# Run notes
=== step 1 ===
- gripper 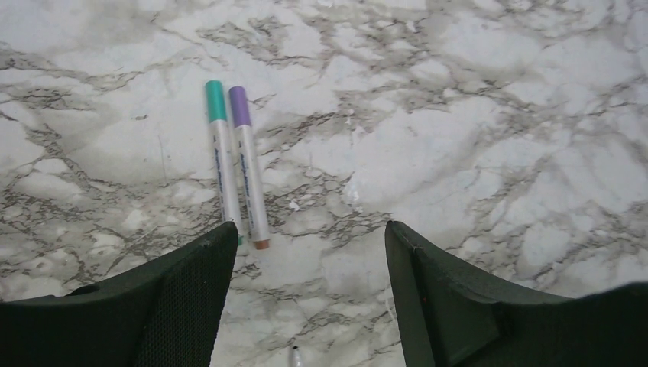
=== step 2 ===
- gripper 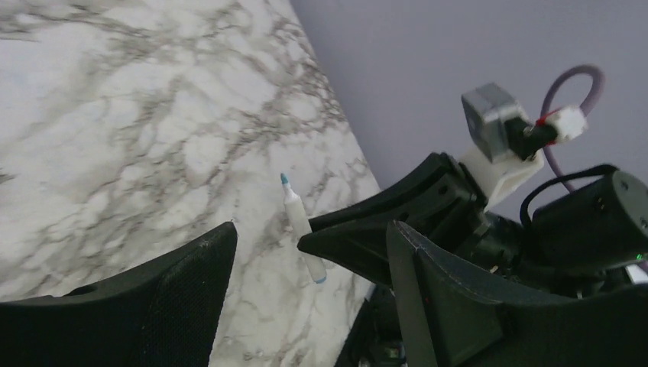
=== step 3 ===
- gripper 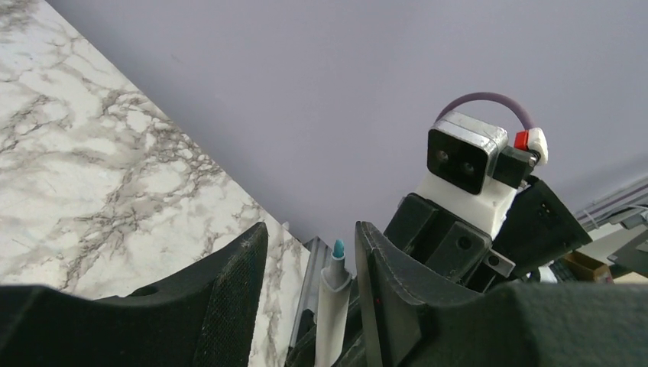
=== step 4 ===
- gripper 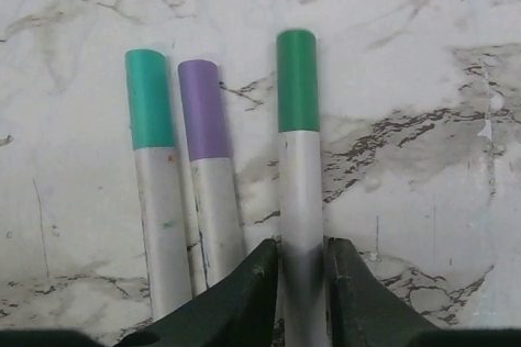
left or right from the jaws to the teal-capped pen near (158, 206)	left
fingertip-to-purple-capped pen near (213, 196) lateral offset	left 2.8 cm
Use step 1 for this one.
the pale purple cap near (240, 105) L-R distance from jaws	left 5.7 cm
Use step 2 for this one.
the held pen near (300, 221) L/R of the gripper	left
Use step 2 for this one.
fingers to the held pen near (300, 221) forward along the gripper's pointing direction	6.0 cm
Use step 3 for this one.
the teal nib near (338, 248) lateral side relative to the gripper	right
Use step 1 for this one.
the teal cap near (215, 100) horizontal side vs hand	left
